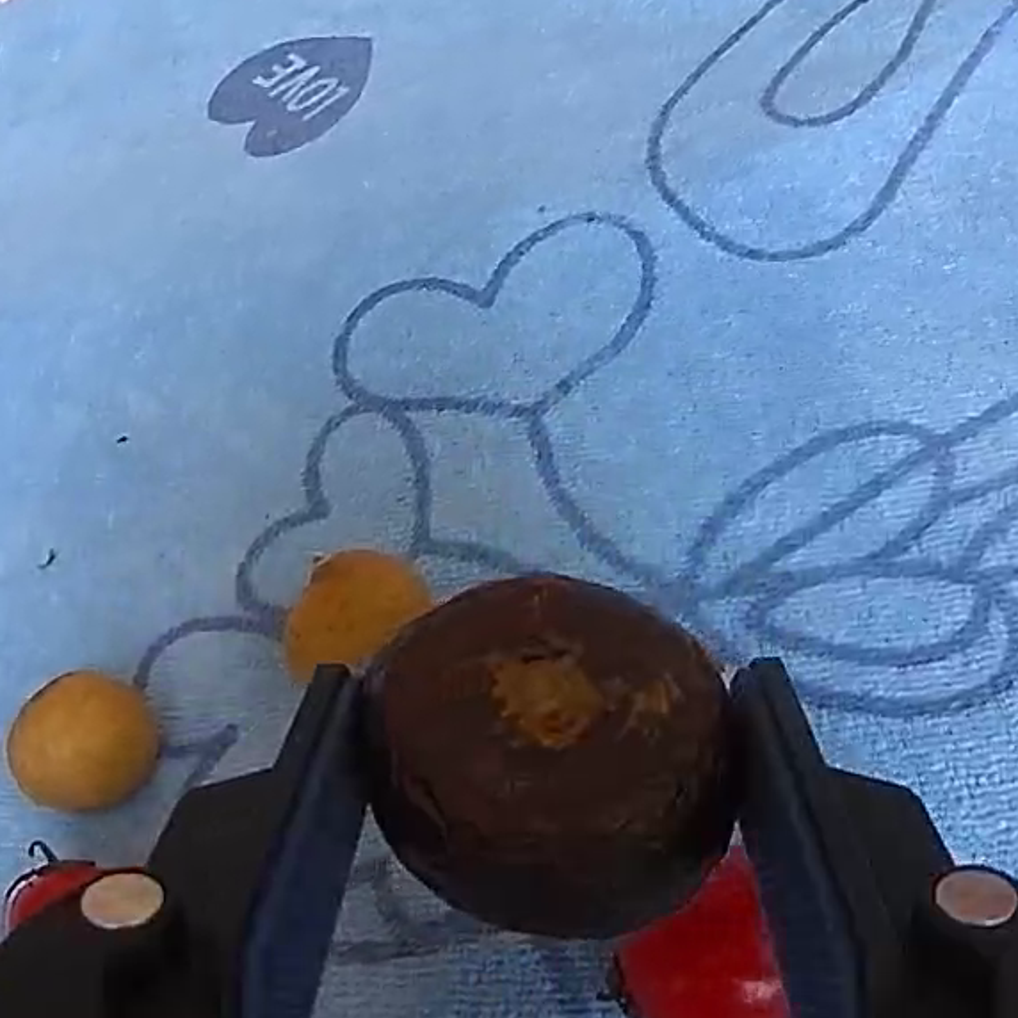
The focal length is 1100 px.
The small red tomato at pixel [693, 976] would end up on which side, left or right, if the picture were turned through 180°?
left
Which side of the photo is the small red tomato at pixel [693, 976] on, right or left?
right
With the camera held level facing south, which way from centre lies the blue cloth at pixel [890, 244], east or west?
west
